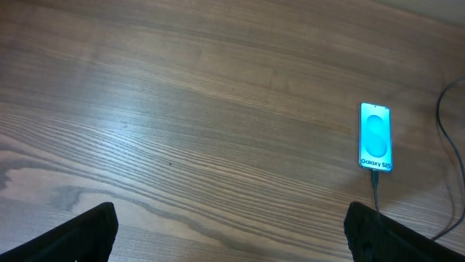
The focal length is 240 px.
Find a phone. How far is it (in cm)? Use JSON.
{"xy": [375, 159], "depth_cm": 48.6}
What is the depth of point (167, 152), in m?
0.442
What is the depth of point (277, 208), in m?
0.437
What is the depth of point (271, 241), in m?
0.420
